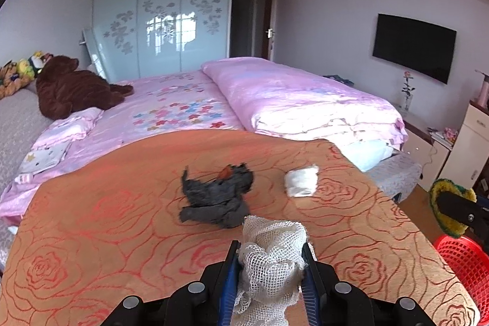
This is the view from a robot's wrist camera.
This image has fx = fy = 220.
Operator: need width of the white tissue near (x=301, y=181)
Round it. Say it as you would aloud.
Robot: Four centimetres.
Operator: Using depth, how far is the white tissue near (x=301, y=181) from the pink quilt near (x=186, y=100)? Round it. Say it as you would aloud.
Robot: One hundred one centimetres.
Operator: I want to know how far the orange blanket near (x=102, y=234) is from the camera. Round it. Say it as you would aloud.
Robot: Twenty centimetres.
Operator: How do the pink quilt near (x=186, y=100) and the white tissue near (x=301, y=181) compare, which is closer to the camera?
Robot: The white tissue.
